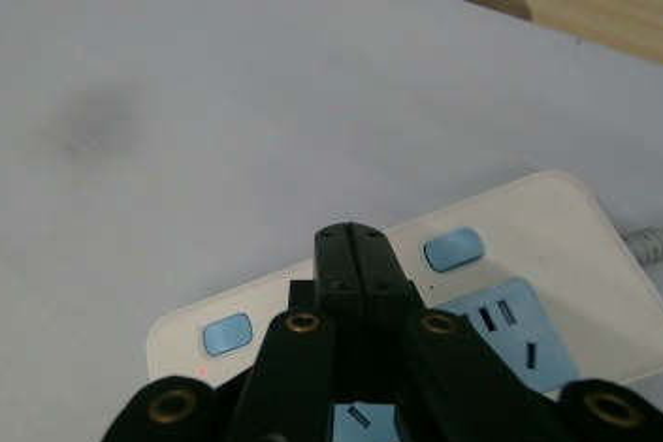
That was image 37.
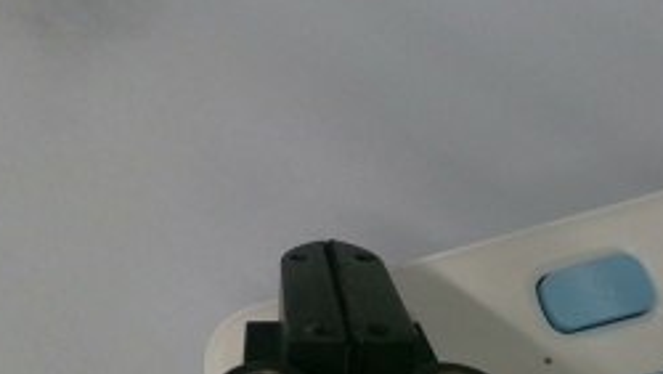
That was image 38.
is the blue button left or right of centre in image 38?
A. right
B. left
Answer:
A
